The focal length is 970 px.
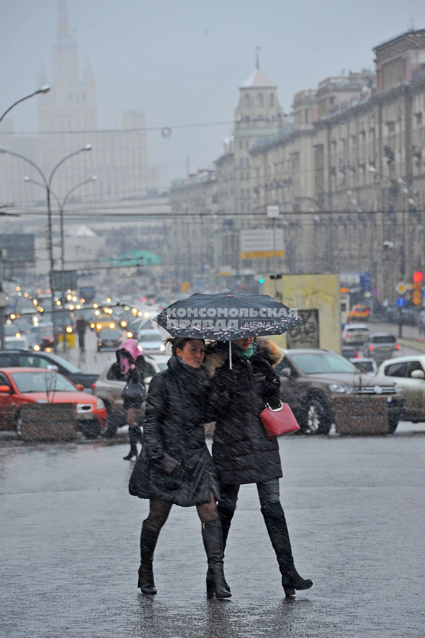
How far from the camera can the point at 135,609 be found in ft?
19.5

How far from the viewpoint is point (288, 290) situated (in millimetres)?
30781

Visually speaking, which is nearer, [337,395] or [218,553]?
[218,553]

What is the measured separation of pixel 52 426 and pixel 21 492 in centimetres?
602

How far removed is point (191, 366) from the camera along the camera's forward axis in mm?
6117

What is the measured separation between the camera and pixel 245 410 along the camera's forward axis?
20.5 feet

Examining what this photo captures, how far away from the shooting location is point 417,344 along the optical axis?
2046 inches

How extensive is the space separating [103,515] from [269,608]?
376 centimetres

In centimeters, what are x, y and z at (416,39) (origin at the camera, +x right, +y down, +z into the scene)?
(1580, -2158, 7481)

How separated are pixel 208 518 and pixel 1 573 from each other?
1.80 m

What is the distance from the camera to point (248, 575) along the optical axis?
687cm

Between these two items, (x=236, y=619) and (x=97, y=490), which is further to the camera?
(x=97, y=490)

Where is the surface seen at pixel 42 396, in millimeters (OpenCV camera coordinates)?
(-3181, 1458, 18125)

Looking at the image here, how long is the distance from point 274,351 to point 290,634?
185 centimetres

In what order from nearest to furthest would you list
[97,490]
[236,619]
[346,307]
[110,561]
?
[236,619]
[110,561]
[97,490]
[346,307]

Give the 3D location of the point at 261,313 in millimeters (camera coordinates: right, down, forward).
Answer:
(328, -35, 6488)

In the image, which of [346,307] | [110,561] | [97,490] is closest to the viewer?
[110,561]

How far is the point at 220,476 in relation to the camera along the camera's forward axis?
630 centimetres

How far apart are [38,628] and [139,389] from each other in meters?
8.18

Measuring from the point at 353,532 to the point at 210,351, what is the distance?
281 cm

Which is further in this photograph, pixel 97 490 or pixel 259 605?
pixel 97 490

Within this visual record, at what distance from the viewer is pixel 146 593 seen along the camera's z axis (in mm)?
6262

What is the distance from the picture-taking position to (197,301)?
21.7 feet
